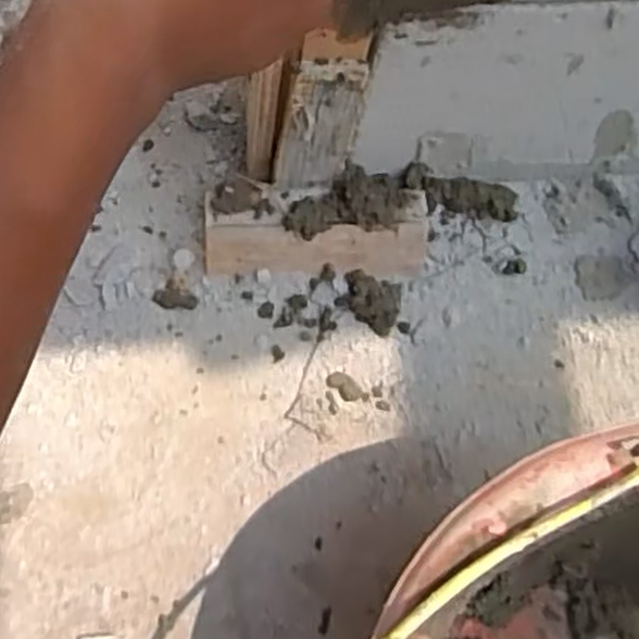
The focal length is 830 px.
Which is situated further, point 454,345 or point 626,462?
point 454,345

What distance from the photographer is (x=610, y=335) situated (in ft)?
2.012

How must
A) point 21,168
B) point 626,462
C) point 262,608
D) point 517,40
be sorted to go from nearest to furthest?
point 21,168 → point 626,462 → point 517,40 → point 262,608

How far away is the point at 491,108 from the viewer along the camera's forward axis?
0.535 metres

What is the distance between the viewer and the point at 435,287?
60.7cm

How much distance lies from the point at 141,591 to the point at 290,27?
1.220 feet

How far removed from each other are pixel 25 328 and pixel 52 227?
0.033 m

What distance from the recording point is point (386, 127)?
54.6cm

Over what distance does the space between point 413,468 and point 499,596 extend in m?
0.095

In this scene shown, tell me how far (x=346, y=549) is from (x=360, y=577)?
19 mm

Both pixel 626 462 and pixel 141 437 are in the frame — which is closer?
pixel 626 462

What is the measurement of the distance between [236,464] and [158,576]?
0.268ft

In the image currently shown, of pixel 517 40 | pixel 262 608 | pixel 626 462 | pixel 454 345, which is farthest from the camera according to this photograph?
pixel 454 345

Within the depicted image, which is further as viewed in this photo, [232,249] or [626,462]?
[232,249]

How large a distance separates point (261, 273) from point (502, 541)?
288mm

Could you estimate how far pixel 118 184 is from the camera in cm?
60.6

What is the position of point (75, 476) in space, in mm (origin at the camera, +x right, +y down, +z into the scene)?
(-155, 98, 532)

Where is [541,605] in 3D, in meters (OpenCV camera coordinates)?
(0.136, 0.174, 0.542)

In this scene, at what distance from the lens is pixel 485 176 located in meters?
0.622

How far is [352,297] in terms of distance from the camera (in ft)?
1.914

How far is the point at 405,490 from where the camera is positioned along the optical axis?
0.559 meters

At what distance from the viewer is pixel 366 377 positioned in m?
0.580

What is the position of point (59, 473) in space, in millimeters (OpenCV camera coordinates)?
(-166, 96, 533)
